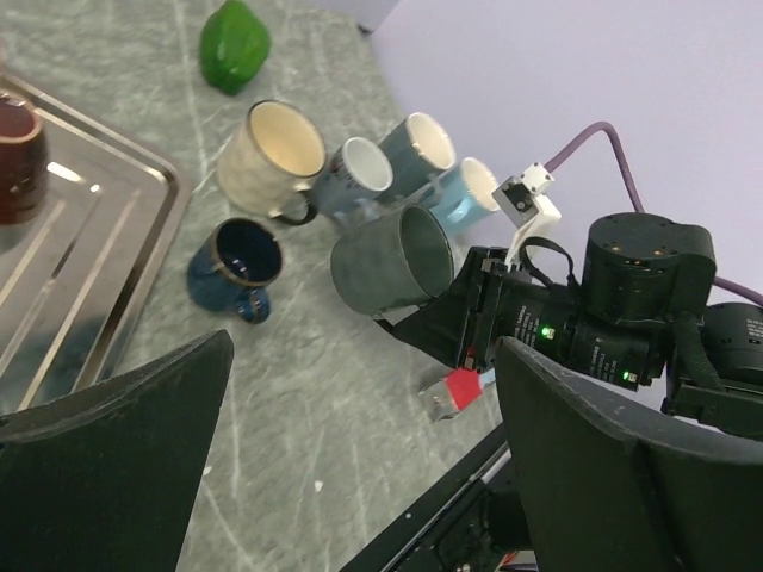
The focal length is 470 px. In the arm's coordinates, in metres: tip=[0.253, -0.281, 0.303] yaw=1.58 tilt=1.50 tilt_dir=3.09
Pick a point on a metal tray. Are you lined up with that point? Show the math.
Metal tray: pixel (80, 267)
Going straight down, the gripper lands at: (117, 480)
Gap right in the image ≈ -0.076 m
Gap up in the image ≈ 0.150 m
Image right, in the arm's axes = (cos(yaw), sin(yaw)) = (cos(1.58), sin(1.58)) = (-0.009, 1.000)
Image up, in the arm's axes = (-sin(yaw), cos(yaw)) = (-1.000, -0.009)
Move = gap right × image right + gap up × image up = -0.076 × (-0.009, 1.000) + 0.150 × (-1.000, -0.009) = (-0.149, -0.077) m
Target = tip + move = (0.253, -0.281) + (-0.149, -0.077) = (0.104, -0.358) m
Length of the move = √((-0.149)² + (-0.077)²) = 0.168 m
Lined up (within 0.02 m)? 0.168 ≥ 0.02, so no
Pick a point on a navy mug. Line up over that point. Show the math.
Navy mug: pixel (240, 259)
Going straight down, the gripper lands at: (117, 480)
Gap right in the image ≈ 0.037 m
Gap up in the image ≈ 0.192 m
Image right, in the arm's axes = (cos(yaw), sin(yaw)) = (cos(1.58), sin(1.58)) = (-0.009, 1.000)
Image up, in the arm's axes = (-sin(yaw), cos(yaw)) = (-1.000, -0.009)
Move = gap right × image right + gap up × image up = 0.037 × (-0.009, 1.000) + 0.192 × (-1.000, -0.009) = (-0.192, 0.035) m
Target = tip + move = (0.253, -0.281) + (-0.192, 0.035) = (0.061, -0.246) m
Length of the move = √((-0.192)² + 0.035²) = 0.195 m
Lined up to begin with (within 0.02 m)? 0.195 ≥ 0.02, so no
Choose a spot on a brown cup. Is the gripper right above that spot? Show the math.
Brown cup: pixel (22, 136)
Going straight down, the gripper lands at: (117, 480)
Gap right in the image ≈ -0.137 m
Gap up in the image ≈ 0.175 m
Image right, in the arm's axes = (cos(yaw), sin(yaw)) = (cos(1.58), sin(1.58)) = (-0.009, 1.000)
Image up, in the arm's axes = (-sin(yaw), cos(yaw)) = (-1.000, -0.009)
Move = gap right × image right + gap up × image up = -0.137 × (-0.009, 1.000) + 0.175 × (-1.000, -0.009) = (-0.174, -0.139) m
Target = tip + move = (0.253, -0.281) + (-0.174, -0.139) = (0.079, -0.420) m
Length of the move = √((-0.174)² + (-0.139)²) = 0.223 m
Lined up (within 0.02 m)? 0.223 ≥ 0.02, so no
